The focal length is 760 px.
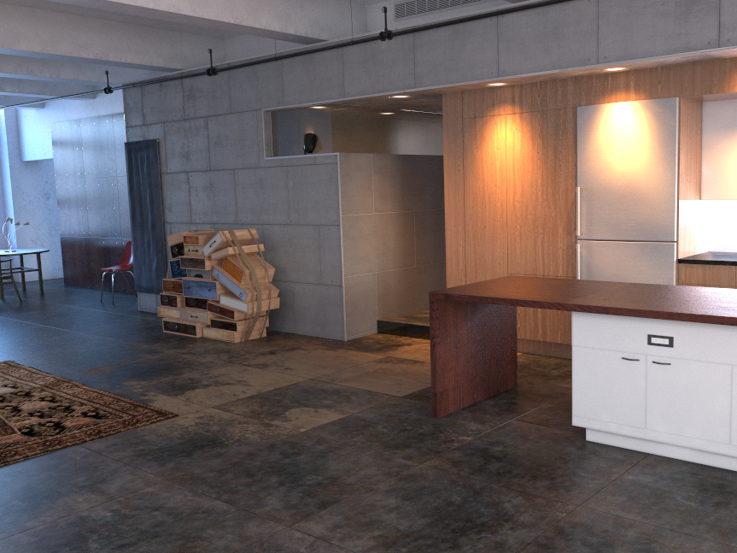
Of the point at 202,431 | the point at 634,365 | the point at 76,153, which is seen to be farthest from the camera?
the point at 76,153

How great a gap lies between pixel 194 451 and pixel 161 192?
21.1ft

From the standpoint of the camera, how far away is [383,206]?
9.11 metres

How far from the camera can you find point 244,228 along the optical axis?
362 inches

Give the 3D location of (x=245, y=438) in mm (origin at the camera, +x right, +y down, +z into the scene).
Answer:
(-871, 1149, 5441)

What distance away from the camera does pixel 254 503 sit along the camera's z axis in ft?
14.0

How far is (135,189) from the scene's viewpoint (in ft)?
37.2

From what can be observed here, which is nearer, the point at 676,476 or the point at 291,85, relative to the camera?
the point at 676,476

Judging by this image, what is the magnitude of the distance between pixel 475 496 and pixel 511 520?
1.20 ft

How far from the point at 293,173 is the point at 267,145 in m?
0.60

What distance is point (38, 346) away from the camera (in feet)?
30.1

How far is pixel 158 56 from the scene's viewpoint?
34.5ft

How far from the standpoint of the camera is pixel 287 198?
30.1ft

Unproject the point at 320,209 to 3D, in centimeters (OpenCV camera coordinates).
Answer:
(-55, -77, 880)

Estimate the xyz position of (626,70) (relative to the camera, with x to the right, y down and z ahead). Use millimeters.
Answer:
(2288, -1829, 6598)

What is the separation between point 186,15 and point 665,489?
6.15m

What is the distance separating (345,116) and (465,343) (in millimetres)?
3927

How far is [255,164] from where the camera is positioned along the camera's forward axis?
31.1ft

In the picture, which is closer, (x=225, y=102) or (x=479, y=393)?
(x=479, y=393)

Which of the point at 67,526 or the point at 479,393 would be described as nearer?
the point at 67,526

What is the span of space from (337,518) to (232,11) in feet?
18.8

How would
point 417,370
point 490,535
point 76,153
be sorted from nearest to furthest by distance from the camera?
point 490,535 < point 417,370 < point 76,153

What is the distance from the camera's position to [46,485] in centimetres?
472
